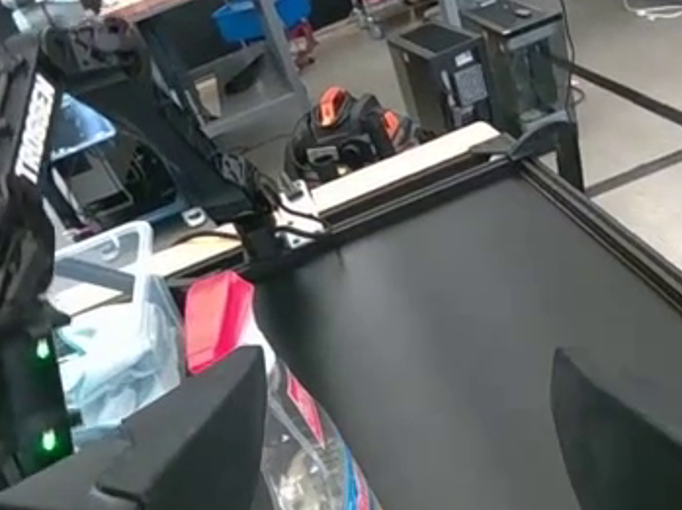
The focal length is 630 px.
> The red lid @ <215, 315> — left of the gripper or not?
Yes.
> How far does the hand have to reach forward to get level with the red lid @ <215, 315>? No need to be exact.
Approximately 20 centimeters.
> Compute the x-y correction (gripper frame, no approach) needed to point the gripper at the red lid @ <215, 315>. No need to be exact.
8 centimeters left / 8 centimeters down.
